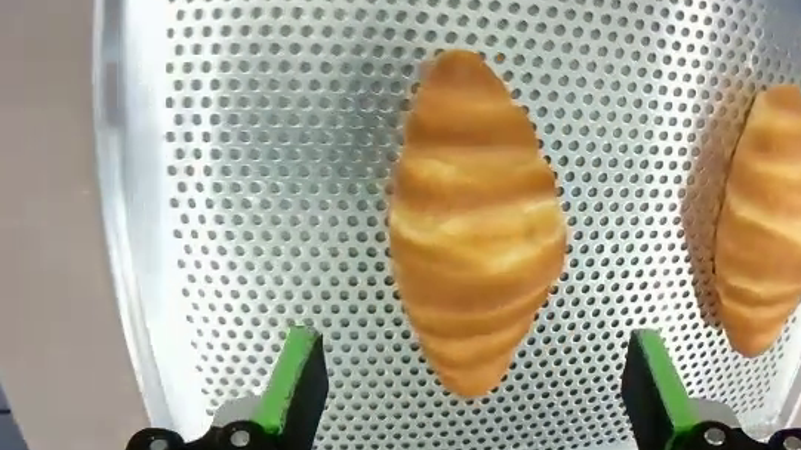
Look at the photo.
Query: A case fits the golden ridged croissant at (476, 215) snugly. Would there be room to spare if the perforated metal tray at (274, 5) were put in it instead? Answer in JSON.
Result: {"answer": "no"}
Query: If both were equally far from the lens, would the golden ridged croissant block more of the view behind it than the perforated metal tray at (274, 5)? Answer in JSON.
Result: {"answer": "no"}
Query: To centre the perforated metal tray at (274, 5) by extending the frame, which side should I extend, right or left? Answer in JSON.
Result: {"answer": "left"}
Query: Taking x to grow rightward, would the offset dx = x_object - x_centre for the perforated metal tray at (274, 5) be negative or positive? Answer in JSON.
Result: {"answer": "negative"}
